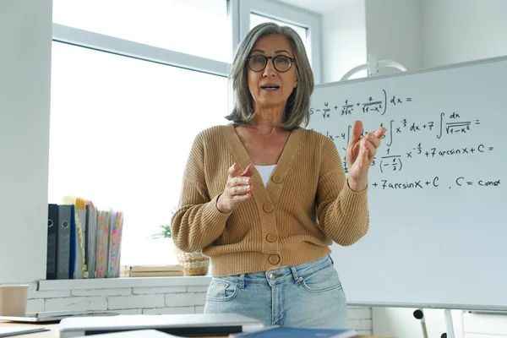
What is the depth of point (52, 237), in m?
2.316
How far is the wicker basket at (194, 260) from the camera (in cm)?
276.4
